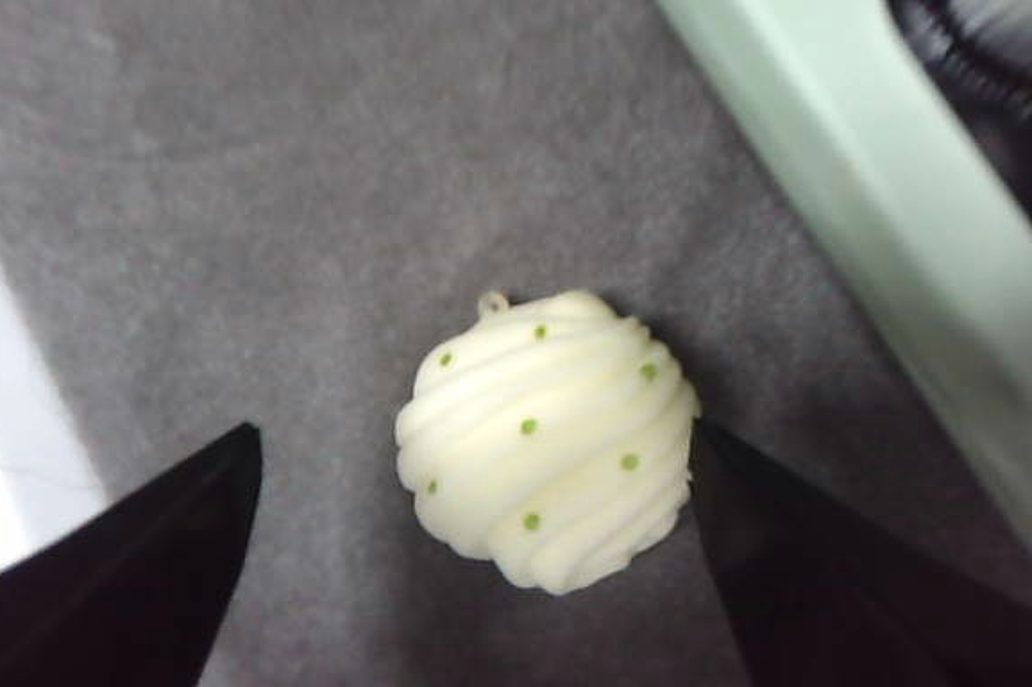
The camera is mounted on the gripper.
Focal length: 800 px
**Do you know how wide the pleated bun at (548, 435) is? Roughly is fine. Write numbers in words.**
five centimetres

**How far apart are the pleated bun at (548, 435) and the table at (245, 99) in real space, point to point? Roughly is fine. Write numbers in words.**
ten centimetres

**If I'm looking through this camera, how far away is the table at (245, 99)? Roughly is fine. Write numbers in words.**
eighteen centimetres

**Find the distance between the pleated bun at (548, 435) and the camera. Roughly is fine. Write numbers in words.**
fourteen centimetres

